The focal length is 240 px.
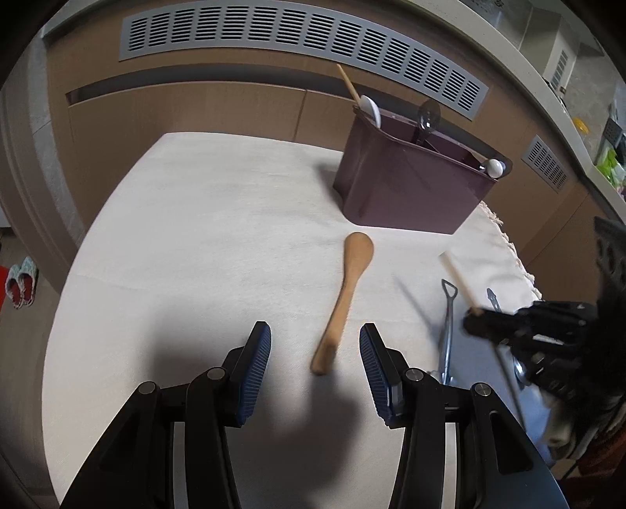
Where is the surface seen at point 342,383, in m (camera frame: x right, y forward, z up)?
(0.019, 0.149, -0.081)

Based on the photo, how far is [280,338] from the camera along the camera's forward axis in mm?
159

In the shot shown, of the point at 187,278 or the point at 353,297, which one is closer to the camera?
the point at 187,278

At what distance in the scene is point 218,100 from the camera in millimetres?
273

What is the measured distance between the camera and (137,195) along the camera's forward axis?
7.86 inches

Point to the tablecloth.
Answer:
[204,250]

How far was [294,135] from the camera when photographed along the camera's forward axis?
339 mm

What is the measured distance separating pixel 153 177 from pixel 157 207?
0.197ft

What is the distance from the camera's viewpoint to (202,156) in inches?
10.47

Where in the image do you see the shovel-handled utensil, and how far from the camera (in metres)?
(447, 329), 0.198 metres

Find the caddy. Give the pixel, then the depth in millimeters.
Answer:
[411, 188], 218 millimeters

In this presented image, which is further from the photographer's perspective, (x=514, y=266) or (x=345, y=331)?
(x=514, y=266)

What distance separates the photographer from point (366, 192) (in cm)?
22.2

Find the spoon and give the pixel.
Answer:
(349,289)

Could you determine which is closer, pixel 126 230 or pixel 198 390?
pixel 198 390

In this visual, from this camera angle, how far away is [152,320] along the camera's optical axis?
138 mm

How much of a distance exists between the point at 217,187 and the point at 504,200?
63.7cm

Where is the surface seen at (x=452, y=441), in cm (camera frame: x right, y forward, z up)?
(11.1, 13.0, -14.2)

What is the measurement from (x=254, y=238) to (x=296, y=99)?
23.5 centimetres

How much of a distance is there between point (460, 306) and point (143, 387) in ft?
0.880

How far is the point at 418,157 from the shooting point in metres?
0.188
